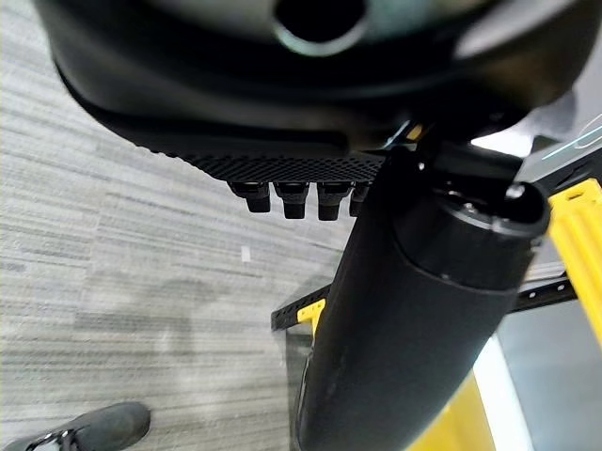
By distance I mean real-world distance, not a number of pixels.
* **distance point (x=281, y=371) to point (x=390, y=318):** 0.646 metres
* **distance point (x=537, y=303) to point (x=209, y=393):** 0.548 metres
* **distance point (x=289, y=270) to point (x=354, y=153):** 0.700 metres
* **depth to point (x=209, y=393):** 0.542 metres
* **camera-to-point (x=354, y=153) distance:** 0.066 metres
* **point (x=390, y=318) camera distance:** 0.064 metres
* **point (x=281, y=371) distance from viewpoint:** 0.634 metres
